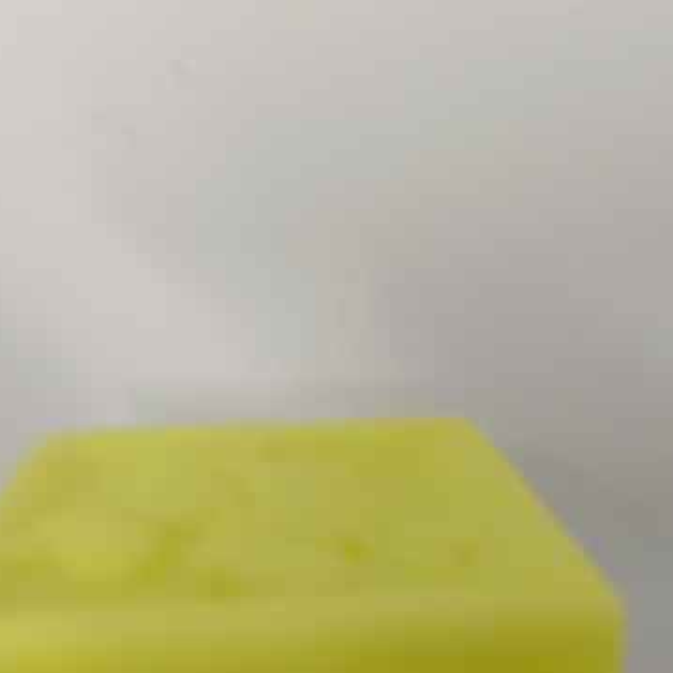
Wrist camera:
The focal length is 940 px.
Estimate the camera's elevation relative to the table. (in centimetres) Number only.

14.3

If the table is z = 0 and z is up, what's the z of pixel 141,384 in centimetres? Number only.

0.0

